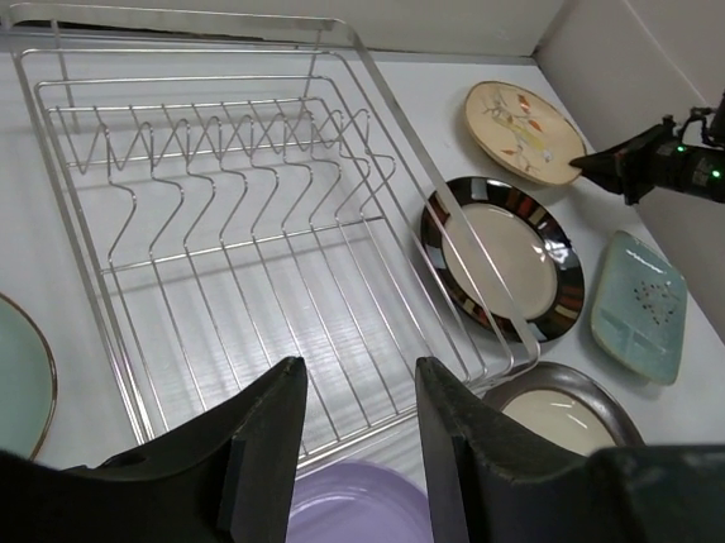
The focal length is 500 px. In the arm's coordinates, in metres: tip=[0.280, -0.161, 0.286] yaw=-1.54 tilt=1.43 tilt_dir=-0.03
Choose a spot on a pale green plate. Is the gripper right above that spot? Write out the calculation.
Pale green plate: pixel (1, 380)
Spot straight below the gripper: (237, 503)
Gap right in the picture ≈ -0.171 m
Gap up in the picture ≈ 0.070 m
Picture right, in the arm's axes = (cos(yaw), sin(yaw)) = (cos(-1.54), sin(-1.54)) = (0.031, -1.000)
Picture up, in the arm's axes = (-sin(yaw), cos(yaw)) = (1.000, 0.031)
Move = gap right × picture right + gap up × picture up = -0.171 × (0.031, -1.000) + 0.070 × (1.000, 0.031) = (0.065, 0.173) m
Goal = tip + move = (0.280, -0.161) + (0.065, 0.173) = (0.345, 0.012) m
Length of the move = √(0.065² + 0.173²) = 0.185 m
Lined up (within 0.02 m)? 0.185 ≥ 0.02, so no
